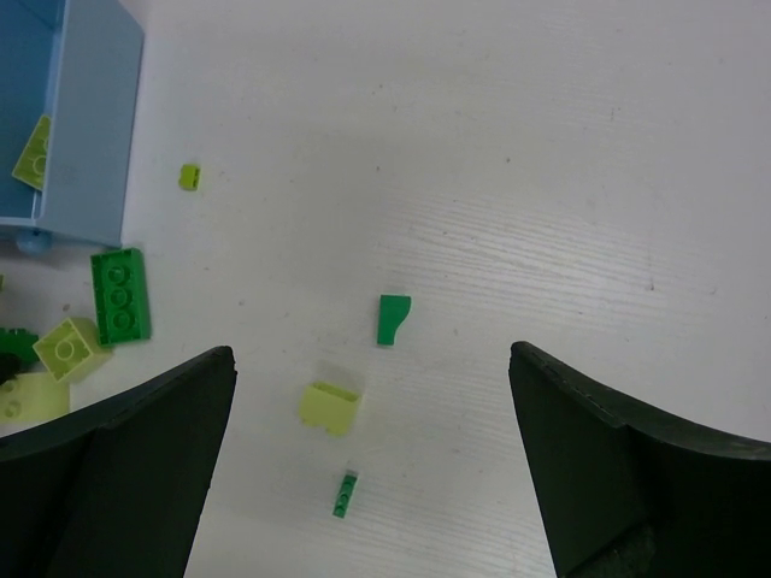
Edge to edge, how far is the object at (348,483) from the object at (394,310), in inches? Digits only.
3.3
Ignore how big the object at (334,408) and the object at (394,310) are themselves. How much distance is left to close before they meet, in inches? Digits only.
1.3
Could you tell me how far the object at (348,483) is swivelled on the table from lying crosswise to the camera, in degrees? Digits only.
71
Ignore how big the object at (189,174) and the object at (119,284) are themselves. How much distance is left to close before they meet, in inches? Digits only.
2.1
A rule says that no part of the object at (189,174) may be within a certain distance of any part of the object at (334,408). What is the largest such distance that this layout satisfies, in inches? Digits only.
6.3
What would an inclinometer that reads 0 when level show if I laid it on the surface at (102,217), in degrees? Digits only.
89
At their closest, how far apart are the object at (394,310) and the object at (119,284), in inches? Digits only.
6.1
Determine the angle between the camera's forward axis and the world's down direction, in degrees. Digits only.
8
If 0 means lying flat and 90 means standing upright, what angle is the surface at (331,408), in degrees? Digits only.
1
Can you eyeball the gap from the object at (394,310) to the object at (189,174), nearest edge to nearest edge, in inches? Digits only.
6.0
